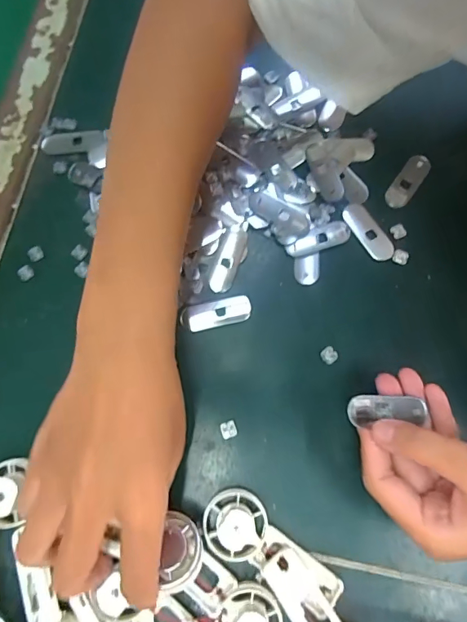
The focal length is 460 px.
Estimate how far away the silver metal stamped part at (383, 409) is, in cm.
26.2
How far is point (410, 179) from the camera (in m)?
0.354
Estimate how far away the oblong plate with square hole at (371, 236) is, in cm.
34.5
